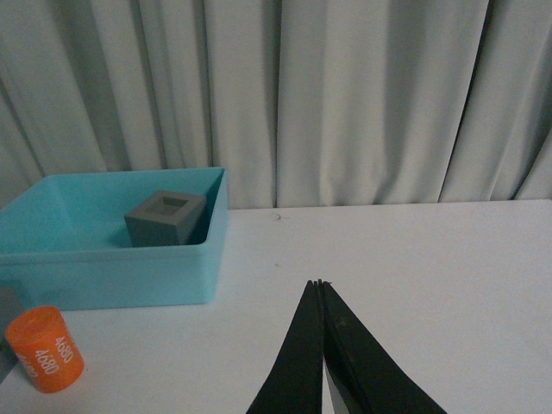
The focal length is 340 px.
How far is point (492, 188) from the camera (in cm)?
65.8
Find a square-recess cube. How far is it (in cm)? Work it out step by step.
Location: (166, 220)
Endpoints: (125, 218), (199, 218)
Size in the image = 199 - 125 = 74 px
Real size ≈ 10.6 cm
Distance = focal length × real size / size in the image = 340 × 10.6 / 74 = 48.7 cm
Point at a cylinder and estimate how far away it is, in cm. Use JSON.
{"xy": [39, 338], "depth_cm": 32.0}
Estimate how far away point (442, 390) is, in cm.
35.2
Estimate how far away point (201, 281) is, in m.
0.435
